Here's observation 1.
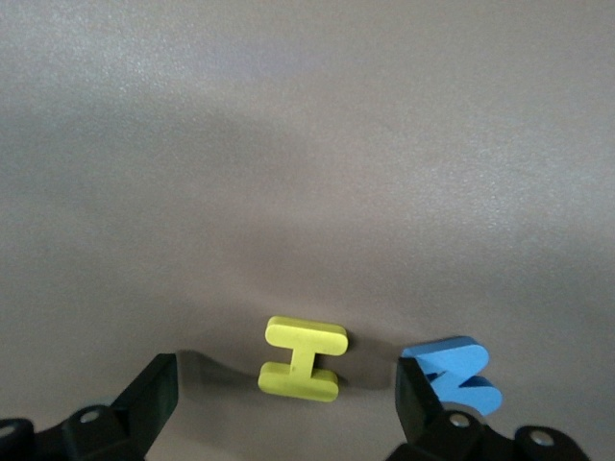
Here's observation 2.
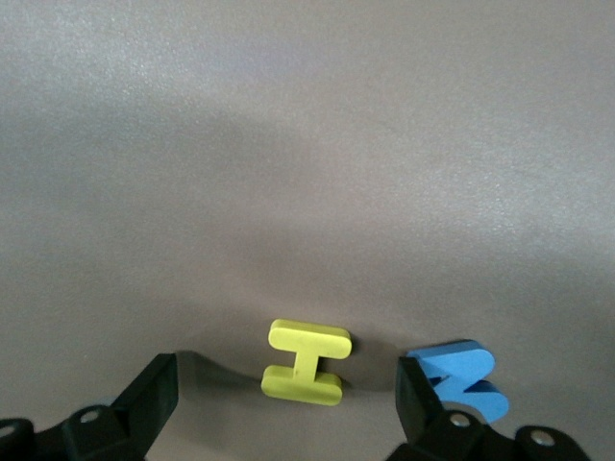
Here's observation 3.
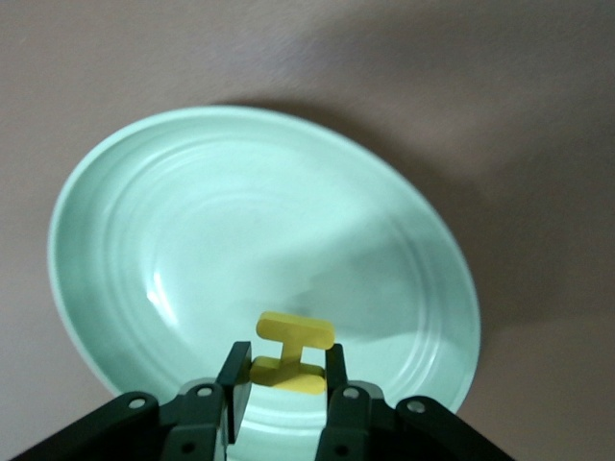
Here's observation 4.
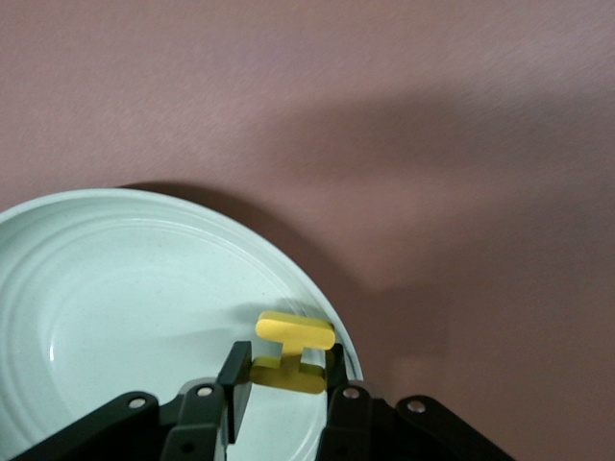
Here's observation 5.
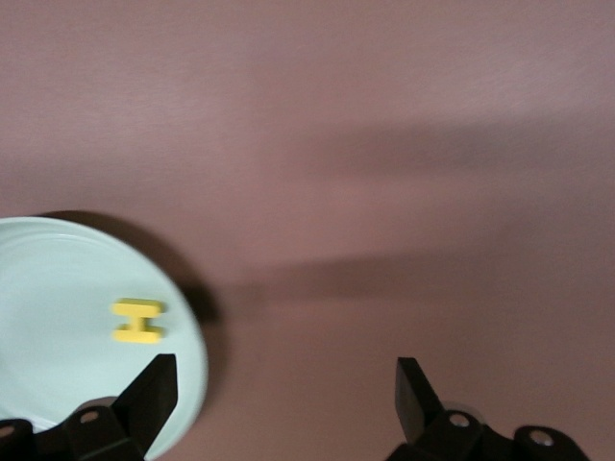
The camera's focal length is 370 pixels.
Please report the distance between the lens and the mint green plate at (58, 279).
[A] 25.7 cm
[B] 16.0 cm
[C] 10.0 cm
[A] 25.7 cm
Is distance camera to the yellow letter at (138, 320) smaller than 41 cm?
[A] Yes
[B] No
[A] Yes
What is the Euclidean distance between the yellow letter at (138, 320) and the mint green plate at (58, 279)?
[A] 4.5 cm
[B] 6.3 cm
[B] 6.3 cm
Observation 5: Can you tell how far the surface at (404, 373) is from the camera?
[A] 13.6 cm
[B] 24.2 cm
[A] 13.6 cm
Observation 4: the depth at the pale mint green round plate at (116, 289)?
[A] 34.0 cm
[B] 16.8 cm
[B] 16.8 cm
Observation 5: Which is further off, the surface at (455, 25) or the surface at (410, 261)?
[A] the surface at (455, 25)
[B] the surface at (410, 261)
[B] the surface at (410, 261)
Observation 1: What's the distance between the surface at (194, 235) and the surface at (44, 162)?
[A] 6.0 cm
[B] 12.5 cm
[A] 6.0 cm
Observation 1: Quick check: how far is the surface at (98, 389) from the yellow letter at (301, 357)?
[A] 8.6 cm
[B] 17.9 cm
[A] 8.6 cm
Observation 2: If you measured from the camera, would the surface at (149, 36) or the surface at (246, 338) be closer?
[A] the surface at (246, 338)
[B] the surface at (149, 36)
[B] the surface at (149, 36)
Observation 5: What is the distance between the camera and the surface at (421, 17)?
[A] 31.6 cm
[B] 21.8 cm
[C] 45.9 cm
[B] 21.8 cm
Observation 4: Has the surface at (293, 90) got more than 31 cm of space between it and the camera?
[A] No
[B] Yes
[A] No
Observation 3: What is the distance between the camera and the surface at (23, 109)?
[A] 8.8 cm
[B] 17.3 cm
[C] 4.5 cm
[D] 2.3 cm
[B] 17.3 cm
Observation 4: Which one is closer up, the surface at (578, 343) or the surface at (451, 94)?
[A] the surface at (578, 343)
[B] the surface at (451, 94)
[B] the surface at (451, 94)
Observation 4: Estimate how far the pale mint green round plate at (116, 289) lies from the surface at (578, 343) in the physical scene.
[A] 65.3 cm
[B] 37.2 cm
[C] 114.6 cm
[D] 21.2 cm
[D] 21.2 cm
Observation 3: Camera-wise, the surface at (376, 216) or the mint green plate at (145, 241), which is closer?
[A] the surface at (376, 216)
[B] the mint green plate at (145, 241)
[A] the surface at (376, 216)
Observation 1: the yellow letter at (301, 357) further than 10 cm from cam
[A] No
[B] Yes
[B] Yes
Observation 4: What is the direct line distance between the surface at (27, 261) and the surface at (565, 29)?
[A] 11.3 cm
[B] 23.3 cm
[B] 23.3 cm
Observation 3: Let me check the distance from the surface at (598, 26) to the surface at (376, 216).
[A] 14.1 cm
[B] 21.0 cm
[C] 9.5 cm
[C] 9.5 cm
